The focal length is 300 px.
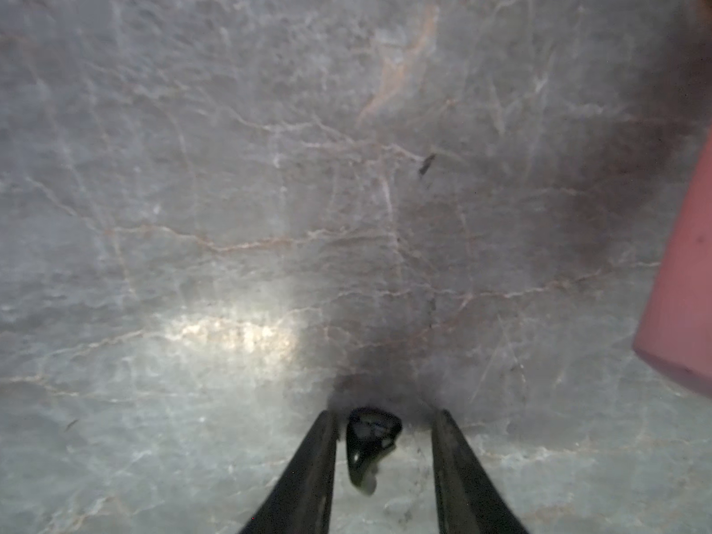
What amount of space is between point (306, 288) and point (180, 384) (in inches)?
1.99

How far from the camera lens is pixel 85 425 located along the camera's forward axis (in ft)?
0.347

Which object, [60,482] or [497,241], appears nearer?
[497,241]

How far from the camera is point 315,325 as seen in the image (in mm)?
89

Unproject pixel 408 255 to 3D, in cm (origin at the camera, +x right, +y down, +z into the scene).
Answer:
(1.5, -0.3, 8.1)

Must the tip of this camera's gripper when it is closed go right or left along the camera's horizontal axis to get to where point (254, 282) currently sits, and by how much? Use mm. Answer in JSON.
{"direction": "left", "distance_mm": 36}

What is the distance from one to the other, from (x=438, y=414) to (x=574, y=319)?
0.048m

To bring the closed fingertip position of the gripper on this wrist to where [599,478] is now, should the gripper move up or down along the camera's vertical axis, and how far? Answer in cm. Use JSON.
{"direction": "down", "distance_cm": 2.2}

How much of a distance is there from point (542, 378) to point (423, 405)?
38 millimetres

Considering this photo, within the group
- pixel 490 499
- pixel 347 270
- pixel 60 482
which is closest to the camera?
pixel 490 499

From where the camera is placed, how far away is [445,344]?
0.088m

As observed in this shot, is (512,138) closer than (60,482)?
Yes

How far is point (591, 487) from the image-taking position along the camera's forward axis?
3.96 inches

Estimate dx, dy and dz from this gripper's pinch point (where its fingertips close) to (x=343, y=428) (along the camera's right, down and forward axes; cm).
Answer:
(-1.2, 0.1, 0.4)

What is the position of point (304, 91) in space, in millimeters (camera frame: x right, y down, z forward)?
(-12, -39, 71)

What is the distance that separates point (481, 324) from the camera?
0.281 feet

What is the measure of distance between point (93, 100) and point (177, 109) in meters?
0.020

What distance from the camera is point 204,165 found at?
0.258 ft

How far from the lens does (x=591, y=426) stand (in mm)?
93

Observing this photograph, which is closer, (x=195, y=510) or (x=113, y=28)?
(x=113, y=28)

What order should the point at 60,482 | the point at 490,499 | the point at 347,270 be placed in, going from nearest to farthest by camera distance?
the point at 490,499 → the point at 347,270 → the point at 60,482

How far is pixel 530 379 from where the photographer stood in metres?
0.090

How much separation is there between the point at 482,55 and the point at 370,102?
28mm

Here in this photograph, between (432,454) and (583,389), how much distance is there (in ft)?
0.170

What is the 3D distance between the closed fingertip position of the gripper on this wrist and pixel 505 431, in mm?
41

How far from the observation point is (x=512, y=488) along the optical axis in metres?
0.103

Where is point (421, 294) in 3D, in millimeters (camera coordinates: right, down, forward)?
(19, 7, 84)
